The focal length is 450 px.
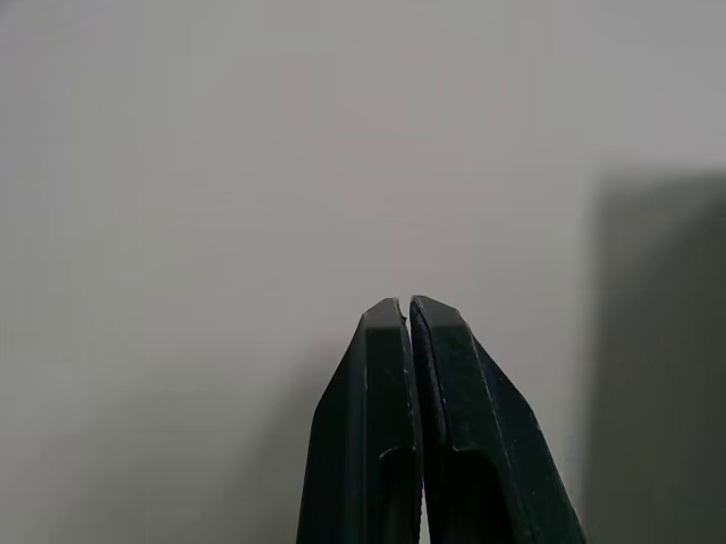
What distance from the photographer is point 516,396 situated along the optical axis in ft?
0.216

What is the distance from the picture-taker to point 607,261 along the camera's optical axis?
4.88 inches

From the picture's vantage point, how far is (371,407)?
62 millimetres

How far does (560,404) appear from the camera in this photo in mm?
110

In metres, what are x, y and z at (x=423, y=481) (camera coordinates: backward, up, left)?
(-0.060, -0.028, -0.008)

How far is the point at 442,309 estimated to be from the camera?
8.2cm

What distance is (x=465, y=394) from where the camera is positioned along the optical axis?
0.209 ft

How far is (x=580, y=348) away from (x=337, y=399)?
0.257 feet

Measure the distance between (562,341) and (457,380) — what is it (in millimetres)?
64

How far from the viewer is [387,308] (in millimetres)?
82

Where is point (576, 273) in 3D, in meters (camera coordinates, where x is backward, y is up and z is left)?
(-0.124, 0.001, -0.059)

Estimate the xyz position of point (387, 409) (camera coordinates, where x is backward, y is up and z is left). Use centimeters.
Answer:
(-6.1, -1.8, -0.3)

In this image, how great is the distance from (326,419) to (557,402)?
7.2 centimetres

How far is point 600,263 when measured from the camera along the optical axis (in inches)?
4.89

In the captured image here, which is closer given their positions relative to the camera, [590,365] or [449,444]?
[449,444]

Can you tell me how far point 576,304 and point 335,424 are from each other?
86mm

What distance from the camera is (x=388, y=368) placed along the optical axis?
0.067m

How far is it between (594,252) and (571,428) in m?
0.050
